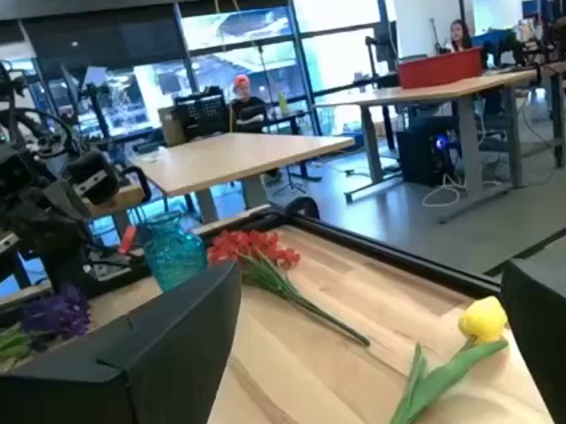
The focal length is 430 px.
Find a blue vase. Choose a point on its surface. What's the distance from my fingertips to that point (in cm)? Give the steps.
Where the fingertips would meet: at (382, 280), depth ~ 10.9 cm
Blue vase: at (176, 258), depth ~ 53.3 cm
Forward = object depth - fingertip depth = 53.3 - 10.9 = 42.4 cm
Right of the fingertips ~ -21.3 cm
Down from the fingertips ~ 4.5 cm
Straight-line distance = sqrt(forward**2 + right**2 + down**2) = sqrt(42.4**2 + (-21.3)**2 + 4.5**2) = 47.7 cm
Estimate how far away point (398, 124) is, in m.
4.43
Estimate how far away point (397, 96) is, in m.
2.99
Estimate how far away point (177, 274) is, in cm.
53.7
